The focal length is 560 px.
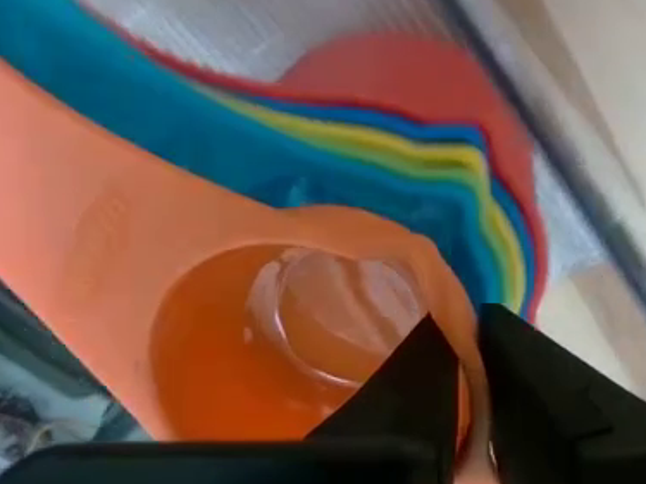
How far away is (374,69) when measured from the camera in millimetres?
156

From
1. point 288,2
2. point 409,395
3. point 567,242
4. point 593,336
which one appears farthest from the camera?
point 593,336

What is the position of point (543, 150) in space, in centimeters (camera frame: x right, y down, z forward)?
(6.8, -2.8, 16.3)

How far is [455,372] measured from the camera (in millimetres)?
75

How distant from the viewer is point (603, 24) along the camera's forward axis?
134 millimetres

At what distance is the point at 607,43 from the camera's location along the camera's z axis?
5.39 inches

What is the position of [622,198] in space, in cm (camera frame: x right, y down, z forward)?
(9.5, -1.4, 16.5)

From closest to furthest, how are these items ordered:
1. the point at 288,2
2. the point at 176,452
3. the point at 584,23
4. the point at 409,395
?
1. the point at 176,452
2. the point at 409,395
3. the point at 584,23
4. the point at 288,2

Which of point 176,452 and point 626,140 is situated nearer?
point 176,452

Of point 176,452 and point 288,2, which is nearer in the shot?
point 176,452

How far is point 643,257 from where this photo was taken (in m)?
0.176

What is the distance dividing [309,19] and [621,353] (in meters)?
0.171

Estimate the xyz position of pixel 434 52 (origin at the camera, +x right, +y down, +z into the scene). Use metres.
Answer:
(0.032, -0.053, 0.152)

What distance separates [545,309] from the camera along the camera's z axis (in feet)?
0.670

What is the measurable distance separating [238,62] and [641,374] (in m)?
0.194

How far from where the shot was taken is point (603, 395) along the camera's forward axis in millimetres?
64

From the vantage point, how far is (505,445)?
8.1 cm

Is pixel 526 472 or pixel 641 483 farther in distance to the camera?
pixel 526 472

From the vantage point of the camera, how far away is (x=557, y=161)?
16.3cm

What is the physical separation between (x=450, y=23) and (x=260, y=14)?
5.4 centimetres

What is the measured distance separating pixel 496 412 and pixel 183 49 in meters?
0.144

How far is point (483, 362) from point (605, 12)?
0.101 metres

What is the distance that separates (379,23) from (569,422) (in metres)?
0.125
